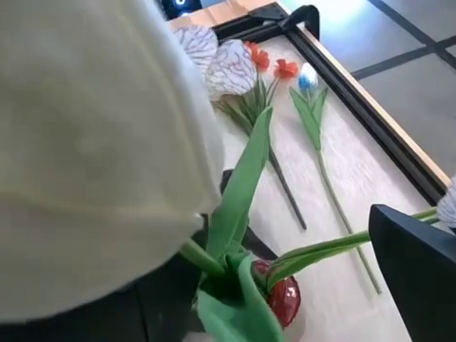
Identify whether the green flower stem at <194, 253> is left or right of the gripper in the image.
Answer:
Pretty sure it's left.
